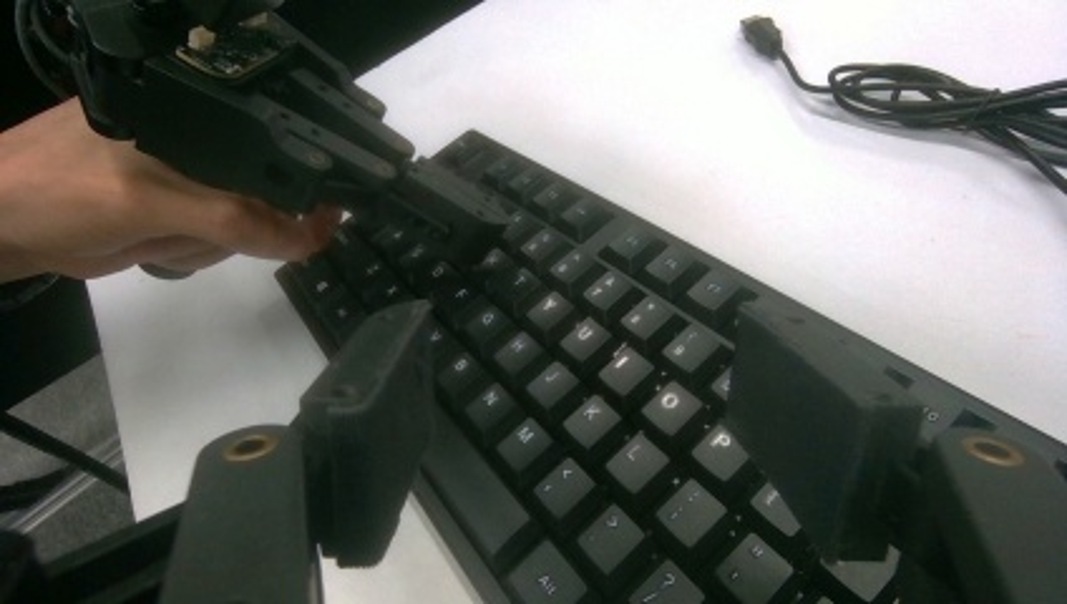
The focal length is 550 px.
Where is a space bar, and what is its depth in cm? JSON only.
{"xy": [486, 509], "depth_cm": 15.8}
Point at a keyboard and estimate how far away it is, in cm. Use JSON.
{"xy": [597, 497], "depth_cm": 15.1}
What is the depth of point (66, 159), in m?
0.182
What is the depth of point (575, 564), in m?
0.143
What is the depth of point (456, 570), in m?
0.167
